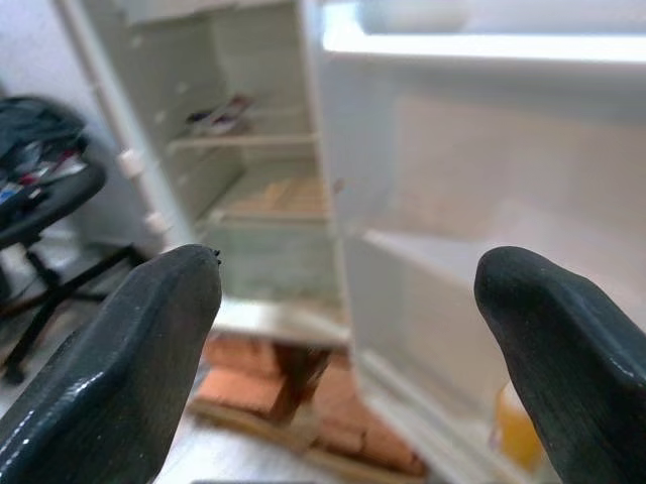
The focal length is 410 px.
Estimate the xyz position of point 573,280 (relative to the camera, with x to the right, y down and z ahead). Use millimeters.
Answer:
(45, 7, 74)

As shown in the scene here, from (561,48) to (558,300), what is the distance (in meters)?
0.218

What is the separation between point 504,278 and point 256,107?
692 mm

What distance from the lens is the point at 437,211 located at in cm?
45.0

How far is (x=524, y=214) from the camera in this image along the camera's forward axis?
37.1 centimetres

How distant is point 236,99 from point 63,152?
629 mm

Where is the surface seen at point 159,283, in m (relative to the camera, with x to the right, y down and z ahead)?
(-0.029, 0.007, 0.072)

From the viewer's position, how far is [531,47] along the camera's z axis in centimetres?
24.2

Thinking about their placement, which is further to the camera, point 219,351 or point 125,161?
point 219,351

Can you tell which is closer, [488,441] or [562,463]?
[562,463]

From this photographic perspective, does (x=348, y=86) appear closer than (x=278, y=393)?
Yes

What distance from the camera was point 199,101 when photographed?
2.802 ft

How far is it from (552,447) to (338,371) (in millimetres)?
800

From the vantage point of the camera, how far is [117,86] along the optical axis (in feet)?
2.172

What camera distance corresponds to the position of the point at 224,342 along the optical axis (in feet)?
3.180

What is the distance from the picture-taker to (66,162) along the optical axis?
45.41 inches

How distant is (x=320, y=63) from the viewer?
397mm

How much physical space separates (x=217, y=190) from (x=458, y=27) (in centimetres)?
70.8

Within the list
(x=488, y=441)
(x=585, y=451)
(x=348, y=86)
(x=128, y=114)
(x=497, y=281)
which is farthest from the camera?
(x=128, y=114)

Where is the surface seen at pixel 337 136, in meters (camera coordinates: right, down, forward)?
(0.013, -0.113, 0.444)

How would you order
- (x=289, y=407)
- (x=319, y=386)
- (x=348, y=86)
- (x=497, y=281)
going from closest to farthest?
(x=497, y=281), (x=348, y=86), (x=319, y=386), (x=289, y=407)

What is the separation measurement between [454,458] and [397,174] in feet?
1.266

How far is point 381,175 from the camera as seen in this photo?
48.5cm
